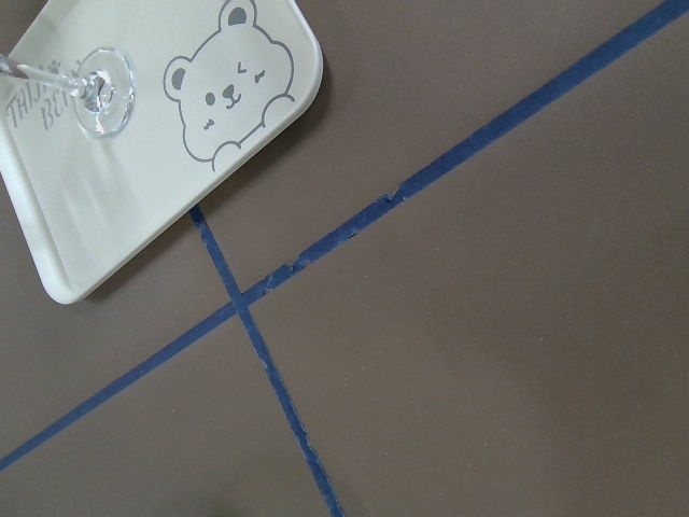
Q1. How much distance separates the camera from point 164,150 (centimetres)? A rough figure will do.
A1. Maybe 37 cm.

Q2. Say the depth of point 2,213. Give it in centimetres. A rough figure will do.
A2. About 47 cm.

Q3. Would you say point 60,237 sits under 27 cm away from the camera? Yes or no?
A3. No

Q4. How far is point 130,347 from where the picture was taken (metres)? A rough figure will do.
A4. About 0.39 m.

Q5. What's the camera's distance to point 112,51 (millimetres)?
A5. Roughly 384 mm.

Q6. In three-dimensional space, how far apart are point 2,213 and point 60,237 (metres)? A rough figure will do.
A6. Approximately 0.09 m.

